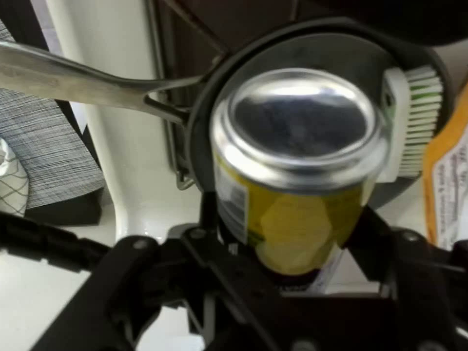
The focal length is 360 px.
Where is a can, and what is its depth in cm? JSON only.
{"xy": [300, 138], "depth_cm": 11.4}
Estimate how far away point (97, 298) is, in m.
0.087
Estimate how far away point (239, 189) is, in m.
0.119
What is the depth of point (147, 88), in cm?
23.2
